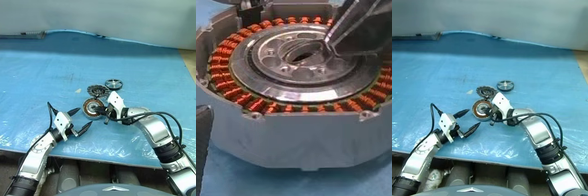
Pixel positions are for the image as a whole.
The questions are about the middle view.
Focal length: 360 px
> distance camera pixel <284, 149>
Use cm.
11.8
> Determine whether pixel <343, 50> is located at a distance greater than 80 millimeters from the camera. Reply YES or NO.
YES.
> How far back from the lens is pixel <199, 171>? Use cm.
9.4
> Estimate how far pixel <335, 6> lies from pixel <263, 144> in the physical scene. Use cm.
9.2
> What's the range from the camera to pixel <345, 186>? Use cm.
13.1
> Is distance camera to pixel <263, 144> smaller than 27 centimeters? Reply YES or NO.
YES.
